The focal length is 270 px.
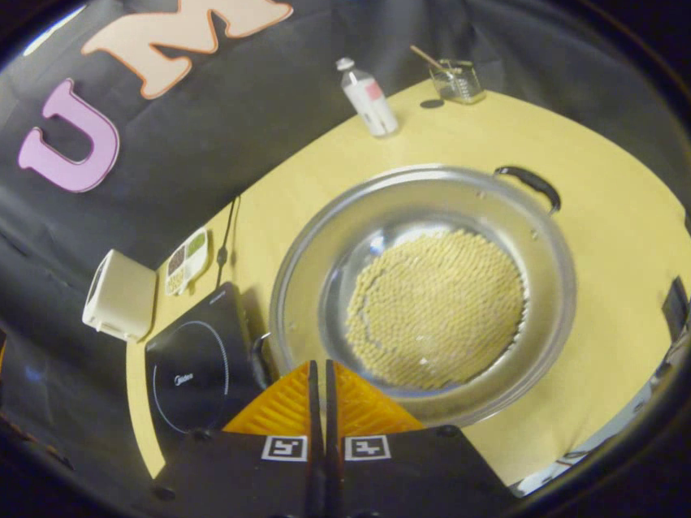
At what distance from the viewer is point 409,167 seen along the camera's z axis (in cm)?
25.9

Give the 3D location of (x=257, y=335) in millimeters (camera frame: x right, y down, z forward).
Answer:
(-124, 126, 343)

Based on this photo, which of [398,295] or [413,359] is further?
[398,295]

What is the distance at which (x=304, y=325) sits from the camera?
26.6 cm

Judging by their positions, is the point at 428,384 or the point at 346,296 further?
the point at 346,296

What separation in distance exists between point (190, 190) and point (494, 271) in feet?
2.069

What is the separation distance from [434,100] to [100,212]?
2.707 ft

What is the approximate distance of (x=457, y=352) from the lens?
214 millimetres

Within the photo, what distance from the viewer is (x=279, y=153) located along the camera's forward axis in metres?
0.560

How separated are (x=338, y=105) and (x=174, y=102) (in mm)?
372

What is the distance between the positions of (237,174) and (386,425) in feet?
2.052

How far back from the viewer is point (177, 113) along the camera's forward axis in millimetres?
367

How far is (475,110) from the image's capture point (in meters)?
0.382

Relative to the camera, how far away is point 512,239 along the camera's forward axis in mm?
219

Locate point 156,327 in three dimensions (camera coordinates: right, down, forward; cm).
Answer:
(-43.3, 18.6, 46.6)

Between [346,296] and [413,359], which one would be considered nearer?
[413,359]

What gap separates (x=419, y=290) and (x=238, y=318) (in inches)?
8.73

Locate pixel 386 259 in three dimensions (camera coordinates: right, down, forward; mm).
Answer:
(48, 1, 294)

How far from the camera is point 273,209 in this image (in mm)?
493

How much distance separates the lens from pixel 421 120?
17.16 inches

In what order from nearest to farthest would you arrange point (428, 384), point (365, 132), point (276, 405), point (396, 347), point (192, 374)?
point (276, 405)
point (428, 384)
point (396, 347)
point (192, 374)
point (365, 132)

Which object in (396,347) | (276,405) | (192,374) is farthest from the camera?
(192,374)

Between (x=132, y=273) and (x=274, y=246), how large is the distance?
41.9 centimetres
